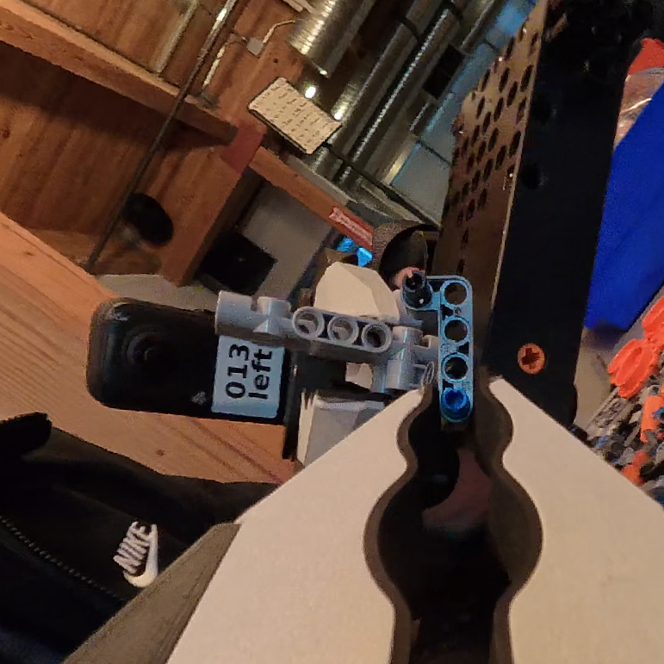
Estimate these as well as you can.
Operator: Depth check: which is nearer the camera, the small blue holed beam at (x=455, y=343) or the grey assembly at (x=334, y=330)?
Robot: the small blue holed beam
Operator: What is the distance between the camera and pixel (x=634, y=214)?
Robot: 56.6 centimetres
Operator: Distance from the grey assembly at (x=334, y=330) to the small blue holed beam at (x=455, y=343)?
Robot: 3.5 centimetres
